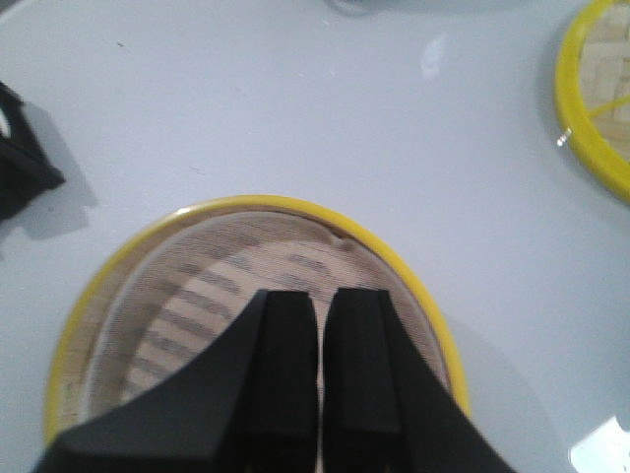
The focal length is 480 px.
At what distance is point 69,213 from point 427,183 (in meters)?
0.324

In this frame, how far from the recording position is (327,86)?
450 millimetres

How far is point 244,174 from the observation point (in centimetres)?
43.3

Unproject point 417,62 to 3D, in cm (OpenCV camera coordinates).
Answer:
(9.3, -13.9, 44.2)

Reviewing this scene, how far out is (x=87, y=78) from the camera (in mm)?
497

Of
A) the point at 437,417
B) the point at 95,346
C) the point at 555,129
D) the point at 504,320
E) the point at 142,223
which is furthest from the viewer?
the point at 142,223

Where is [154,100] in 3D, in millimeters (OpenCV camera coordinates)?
(-159, -112, 476)

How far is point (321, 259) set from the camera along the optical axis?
291 millimetres

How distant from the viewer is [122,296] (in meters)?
0.292

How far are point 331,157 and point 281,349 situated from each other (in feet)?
1.122

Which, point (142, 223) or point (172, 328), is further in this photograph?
point (142, 223)

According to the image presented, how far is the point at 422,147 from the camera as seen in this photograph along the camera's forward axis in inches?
16.29

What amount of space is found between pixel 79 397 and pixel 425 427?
0.768ft

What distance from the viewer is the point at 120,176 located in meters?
0.452

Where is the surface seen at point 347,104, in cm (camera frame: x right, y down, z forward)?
(2.9, -10.0, 44.0)

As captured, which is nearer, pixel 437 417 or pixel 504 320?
pixel 437 417

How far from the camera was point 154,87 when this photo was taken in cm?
48.1

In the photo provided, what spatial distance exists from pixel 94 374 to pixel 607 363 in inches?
13.06

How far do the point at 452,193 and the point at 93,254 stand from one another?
0.315 m

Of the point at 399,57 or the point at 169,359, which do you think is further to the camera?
the point at 399,57

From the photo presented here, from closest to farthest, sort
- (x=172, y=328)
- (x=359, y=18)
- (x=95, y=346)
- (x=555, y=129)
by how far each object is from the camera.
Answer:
(x=95, y=346) → (x=172, y=328) → (x=555, y=129) → (x=359, y=18)

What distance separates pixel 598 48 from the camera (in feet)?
1.282

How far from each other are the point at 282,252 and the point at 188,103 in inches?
9.38
